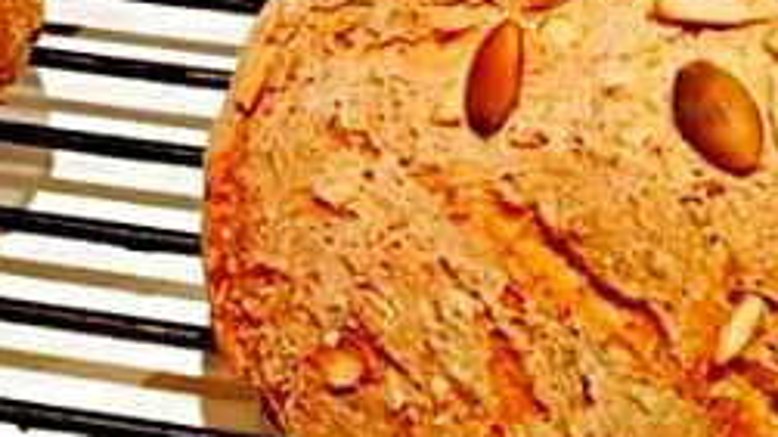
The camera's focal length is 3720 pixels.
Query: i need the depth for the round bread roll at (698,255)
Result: 0.385 metres or so.
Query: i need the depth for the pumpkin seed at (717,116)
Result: 0.387 metres or so.
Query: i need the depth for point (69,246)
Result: 0.455 metres or so.
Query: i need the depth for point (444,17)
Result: 0.406 metres or so.
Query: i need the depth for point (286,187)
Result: 0.408 metres or so.
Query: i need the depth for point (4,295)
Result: 0.447 metres or so.
